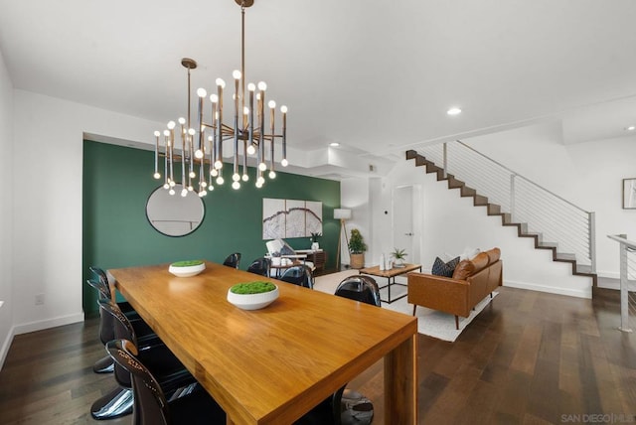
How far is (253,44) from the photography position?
83.4 inches

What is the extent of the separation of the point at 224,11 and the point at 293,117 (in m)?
1.92

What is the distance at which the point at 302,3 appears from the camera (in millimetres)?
1703

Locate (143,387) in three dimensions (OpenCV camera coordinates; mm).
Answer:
(-577, 581, 880)

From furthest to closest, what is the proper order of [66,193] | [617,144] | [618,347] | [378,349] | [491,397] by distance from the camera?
[617,144] > [66,193] > [618,347] > [491,397] > [378,349]

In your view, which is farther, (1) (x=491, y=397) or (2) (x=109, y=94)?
(2) (x=109, y=94)

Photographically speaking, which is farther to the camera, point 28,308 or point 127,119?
point 127,119

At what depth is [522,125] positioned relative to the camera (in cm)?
377

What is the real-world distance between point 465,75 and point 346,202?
204 inches

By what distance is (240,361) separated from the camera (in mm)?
1020

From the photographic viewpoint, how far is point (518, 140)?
5602 millimetres

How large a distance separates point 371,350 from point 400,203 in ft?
19.6

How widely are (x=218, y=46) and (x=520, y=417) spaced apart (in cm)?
346

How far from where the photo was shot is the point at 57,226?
3174mm

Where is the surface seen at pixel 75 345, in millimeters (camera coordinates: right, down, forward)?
(-2508, 1369, 2744)

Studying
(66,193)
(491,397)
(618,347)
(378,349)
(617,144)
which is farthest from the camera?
(617,144)

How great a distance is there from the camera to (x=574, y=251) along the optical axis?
5004 mm

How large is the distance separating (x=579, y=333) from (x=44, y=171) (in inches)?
255

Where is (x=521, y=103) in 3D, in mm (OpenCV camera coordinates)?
(2375, -1272, 3107)

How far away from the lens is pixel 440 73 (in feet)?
8.32

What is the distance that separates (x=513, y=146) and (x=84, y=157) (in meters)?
7.66

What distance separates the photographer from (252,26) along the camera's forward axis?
1.92m

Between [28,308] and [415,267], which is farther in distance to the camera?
[415,267]
